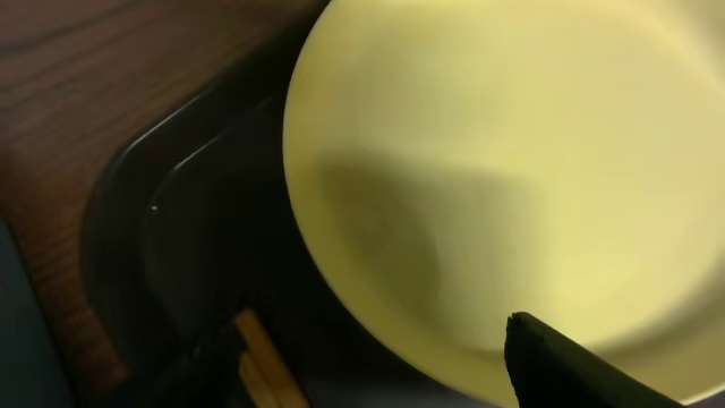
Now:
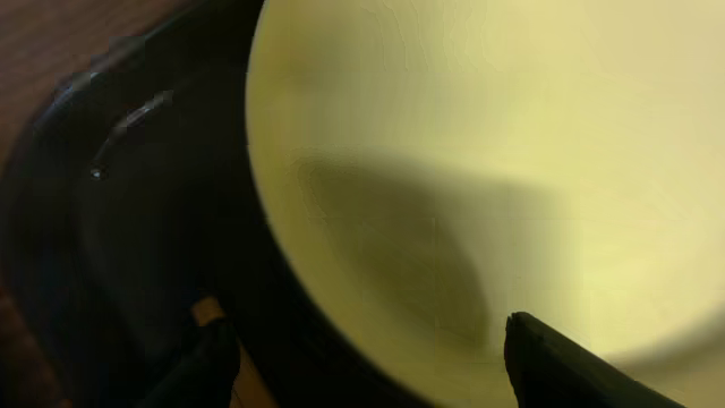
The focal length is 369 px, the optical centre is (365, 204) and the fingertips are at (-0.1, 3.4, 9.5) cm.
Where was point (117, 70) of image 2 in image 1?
[178, 119]
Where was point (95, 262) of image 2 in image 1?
[154, 280]
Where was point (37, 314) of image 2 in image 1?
[112, 321]
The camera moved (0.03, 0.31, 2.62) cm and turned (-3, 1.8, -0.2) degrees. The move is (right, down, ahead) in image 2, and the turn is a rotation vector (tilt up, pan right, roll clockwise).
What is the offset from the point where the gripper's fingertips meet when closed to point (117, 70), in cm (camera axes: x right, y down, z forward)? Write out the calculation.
In image 1: (178, 119)
Lens distortion: small
Without the rotation = (178, 119) rotated by (3, -1.8, 0.2) degrees = (161, 96)
Shift in x = 161 - 117 = 44 px
Pixels from centre = 161 - 365 = -204 px
Depth = (focal length · move right - pixels from centre · move ahead) / shift = (369 · 0.03 - (-204) · 2.62) / 44 = (11.07 - (-534.48)) / 44 = 545.55 / 44 = 12.4 cm
Right of the camera = (x - centre x) · depth / focal length = (117 - 365) · 12.4 / 369 = -8.3 cm
Down from the camera = (y - centre y) · depth / focal length = (70 - 204) · 12.4 / 369 = -4.5 cm
Offset = (right, down, depth) - fingertips = (-8.3, -4.5, 12.4) - (-0.1, 3.4, 9.5) = (-8.2, -7.9, 2.9) cm
Between the fingers? no
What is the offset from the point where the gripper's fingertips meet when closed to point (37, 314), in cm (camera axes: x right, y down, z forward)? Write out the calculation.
In image 1: (112, 321)
Lens distortion: small
Without the rotation = (112, 321) rotated by (3, -1.8, 0.2) degrees = (98, 302)
Shift in x = 98 - 37 = 61 px
Pixels from centre = 98 - 365 = -267 px
Depth = (focal length · move right - pixels from centre · move ahead) / shift = (369 · 0.03 - (-267) · 2.62) / 61 = (11.07 - (-699.54)) / 61 = 710.61 / 61 = 11.6 cm
Right of the camera = (x - centre x) · depth / focal length = (37 - 365) · 11.6 / 369 = -10.3 cm
Down from the camera = (y - centre y) · depth / focal length = (314 - 204) · 11.6 / 369 = 3.5 cm
Offset = (right, down, depth) - fingertips = (-10.3, 3.5, 11.6) - (-0.1, 3.4, 9.5) = (-10.2, 0.1, 2.1) cm
Between the fingers? no
